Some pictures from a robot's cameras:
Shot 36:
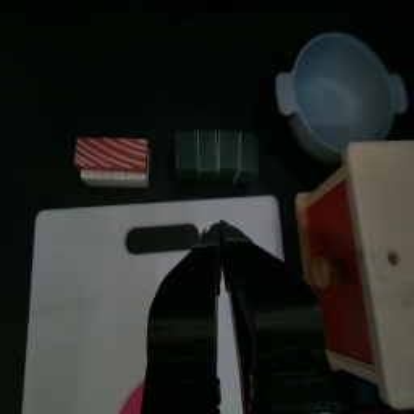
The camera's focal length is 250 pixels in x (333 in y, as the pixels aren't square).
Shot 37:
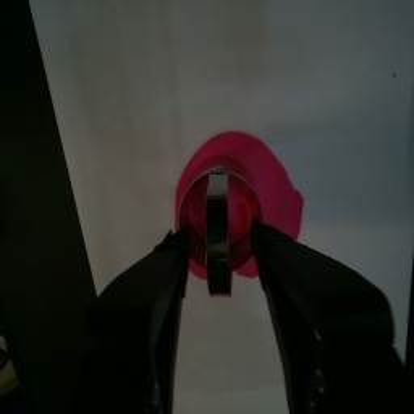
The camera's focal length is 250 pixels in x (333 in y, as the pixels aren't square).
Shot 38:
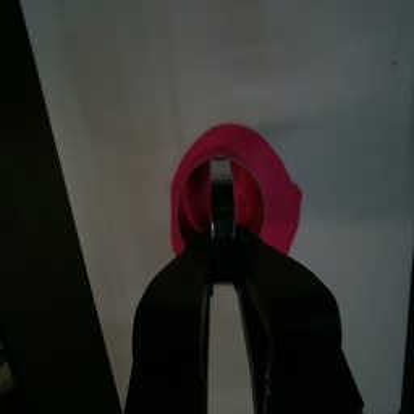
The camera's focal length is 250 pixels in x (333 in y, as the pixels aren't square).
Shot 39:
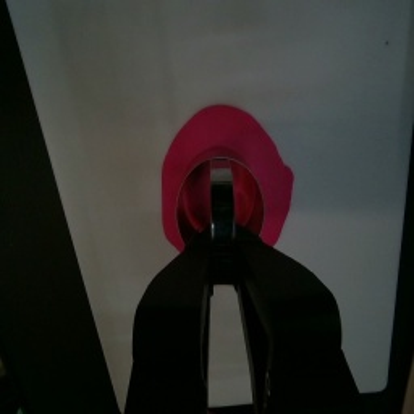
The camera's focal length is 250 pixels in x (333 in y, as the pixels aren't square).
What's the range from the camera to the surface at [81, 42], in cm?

18.8 cm.

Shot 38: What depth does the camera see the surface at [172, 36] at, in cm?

18.9 cm.

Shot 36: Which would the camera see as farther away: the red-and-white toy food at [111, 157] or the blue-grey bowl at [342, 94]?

The blue-grey bowl.

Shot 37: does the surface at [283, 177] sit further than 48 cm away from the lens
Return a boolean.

False

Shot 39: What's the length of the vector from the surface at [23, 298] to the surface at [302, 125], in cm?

28.4 cm.

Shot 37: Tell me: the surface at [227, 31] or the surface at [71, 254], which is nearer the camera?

The surface at [227, 31].

